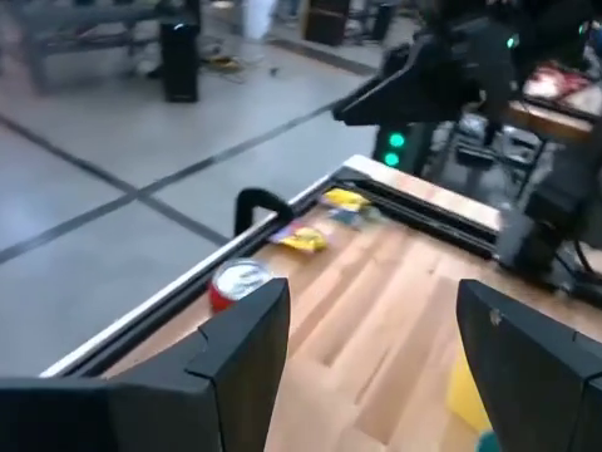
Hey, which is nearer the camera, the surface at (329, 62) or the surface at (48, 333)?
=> The surface at (48, 333), by the look of it.
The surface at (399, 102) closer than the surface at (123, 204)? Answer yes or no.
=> Yes.
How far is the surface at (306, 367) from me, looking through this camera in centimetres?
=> The camera is 45 cm from the surface at (306, 367).
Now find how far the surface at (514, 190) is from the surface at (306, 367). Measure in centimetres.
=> ~259 cm
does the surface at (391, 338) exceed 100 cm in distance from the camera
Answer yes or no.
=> No.
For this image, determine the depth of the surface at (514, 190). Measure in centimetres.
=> Somewhere near 259 cm.
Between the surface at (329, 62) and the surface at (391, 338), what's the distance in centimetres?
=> Estimated: 498 cm.
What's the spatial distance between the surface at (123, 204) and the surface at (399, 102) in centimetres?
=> Somewhere around 212 cm.
